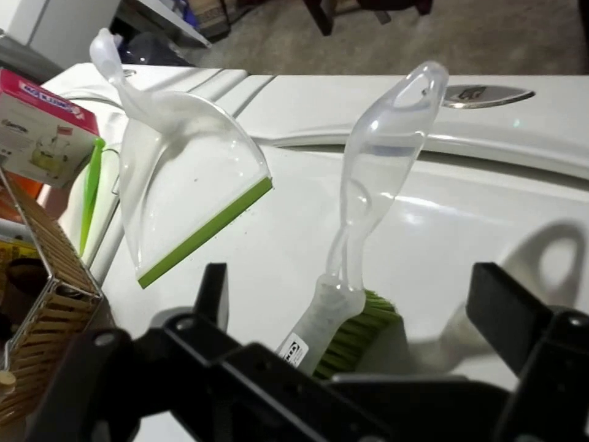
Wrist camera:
Operator: Report the point-to-point distance between the pink-and-white box located at (36, 135) and the brush located at (326, 318).
Robot: It comes to 57.2 centimeters.
Operator: Report the point-to-point distance between pixel (135, 347) and pixel (192, 220).
Robot: It comes to 37.4 centimeters.
Operator: Report the point-to-point distance between pixel (183, 239) and pixel (111, 171).
Robot: It comes to 19.8 centimeters.
Operator: Report the point-to-point distance between pixel (306, 65) and pixel (562, 179).
Robot: It comes to 166.8 centimeters.
